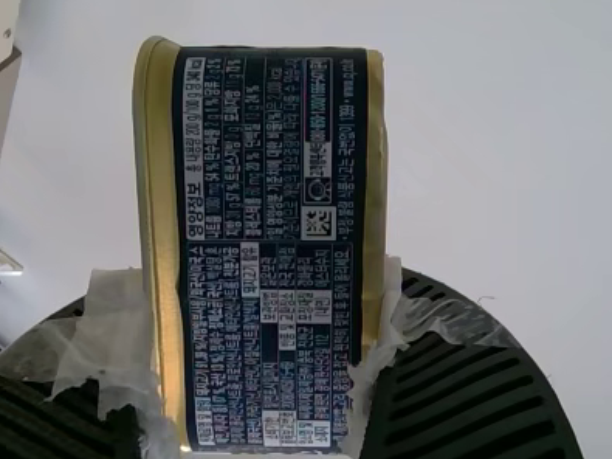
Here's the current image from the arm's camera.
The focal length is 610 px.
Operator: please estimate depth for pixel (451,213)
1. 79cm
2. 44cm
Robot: 1
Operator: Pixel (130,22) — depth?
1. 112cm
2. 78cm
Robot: 2
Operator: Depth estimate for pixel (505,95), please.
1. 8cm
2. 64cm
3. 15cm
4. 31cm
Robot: 2
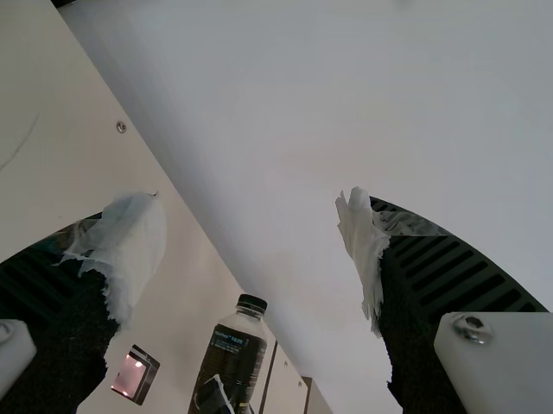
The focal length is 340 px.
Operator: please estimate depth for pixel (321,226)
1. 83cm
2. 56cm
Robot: 2
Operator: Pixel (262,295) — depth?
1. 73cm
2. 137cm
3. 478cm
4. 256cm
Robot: 1
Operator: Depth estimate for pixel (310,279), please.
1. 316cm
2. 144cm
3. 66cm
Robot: 3
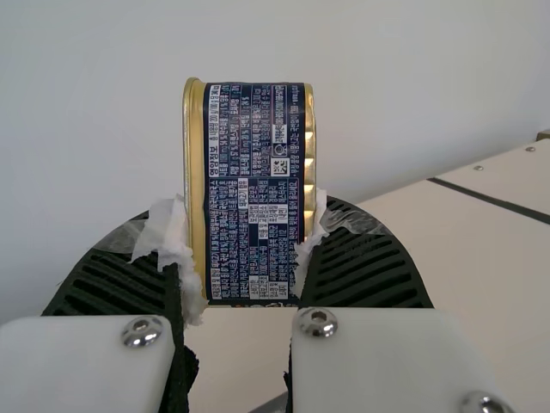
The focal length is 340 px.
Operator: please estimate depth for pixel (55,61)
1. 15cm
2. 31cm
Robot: 2
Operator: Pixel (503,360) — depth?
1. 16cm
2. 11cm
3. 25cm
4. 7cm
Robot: 3
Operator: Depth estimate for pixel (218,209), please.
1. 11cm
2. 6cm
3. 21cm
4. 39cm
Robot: 1
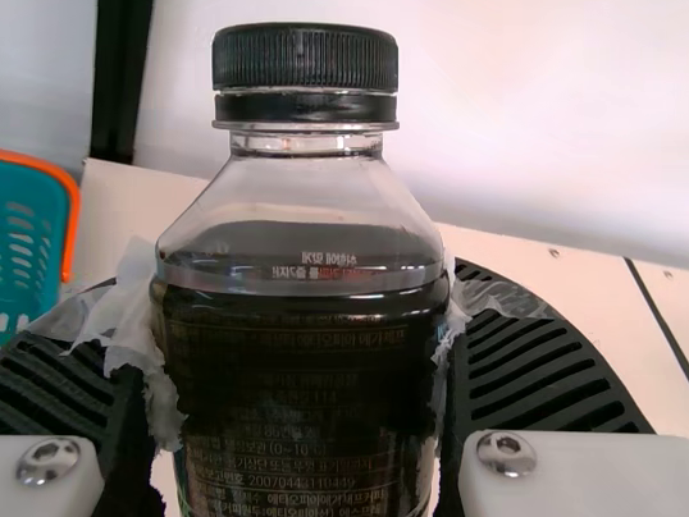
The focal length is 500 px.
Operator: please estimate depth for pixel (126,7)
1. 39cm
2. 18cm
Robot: 1
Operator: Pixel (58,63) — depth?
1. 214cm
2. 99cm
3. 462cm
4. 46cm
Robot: 4
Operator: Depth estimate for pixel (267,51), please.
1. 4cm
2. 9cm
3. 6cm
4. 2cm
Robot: 2
